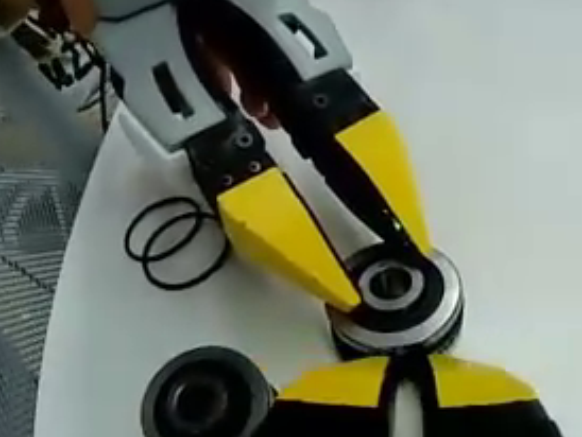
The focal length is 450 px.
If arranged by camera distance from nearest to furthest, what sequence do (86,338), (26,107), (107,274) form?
(86,338)
(107,274)
(26,107)

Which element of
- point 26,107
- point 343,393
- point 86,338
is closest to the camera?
point 343,393

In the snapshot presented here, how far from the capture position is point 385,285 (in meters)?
0.13

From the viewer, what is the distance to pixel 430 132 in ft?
0.72

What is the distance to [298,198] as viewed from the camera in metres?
0.13

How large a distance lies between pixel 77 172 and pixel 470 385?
11.79 inches

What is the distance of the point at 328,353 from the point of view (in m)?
0.14

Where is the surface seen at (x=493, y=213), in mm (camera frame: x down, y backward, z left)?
(-1, -166, -80)

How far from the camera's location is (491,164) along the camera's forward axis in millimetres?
187

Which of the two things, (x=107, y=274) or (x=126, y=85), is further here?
(x=107, y=274)

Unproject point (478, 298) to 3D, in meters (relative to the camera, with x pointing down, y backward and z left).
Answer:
(0.028, -0.140, -0.061)

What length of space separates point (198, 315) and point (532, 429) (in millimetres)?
129

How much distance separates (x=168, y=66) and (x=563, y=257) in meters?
0.15

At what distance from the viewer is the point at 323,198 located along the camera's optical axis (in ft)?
0.66

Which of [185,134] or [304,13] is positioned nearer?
[185,134]

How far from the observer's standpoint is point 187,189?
0.780ft

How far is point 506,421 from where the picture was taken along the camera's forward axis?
0.237ft

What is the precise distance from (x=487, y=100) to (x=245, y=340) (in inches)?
7.11

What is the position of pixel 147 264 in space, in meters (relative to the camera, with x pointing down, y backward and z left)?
(0.022, -0.201, 0.067)

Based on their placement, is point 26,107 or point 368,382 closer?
point 368,382

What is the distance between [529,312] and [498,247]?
0.104ft

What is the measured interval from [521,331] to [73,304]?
0.19 metres

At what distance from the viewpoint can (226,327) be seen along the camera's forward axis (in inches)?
6.40
